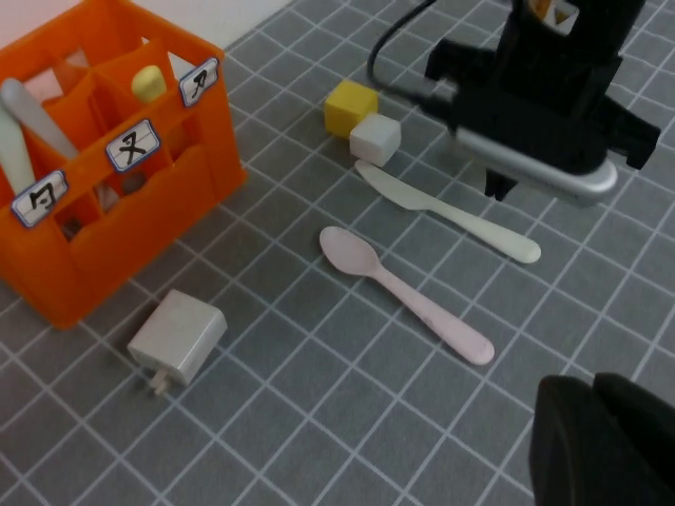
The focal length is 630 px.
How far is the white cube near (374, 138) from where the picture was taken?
About 56 cm from the camera.
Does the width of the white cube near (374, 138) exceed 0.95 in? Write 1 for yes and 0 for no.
1
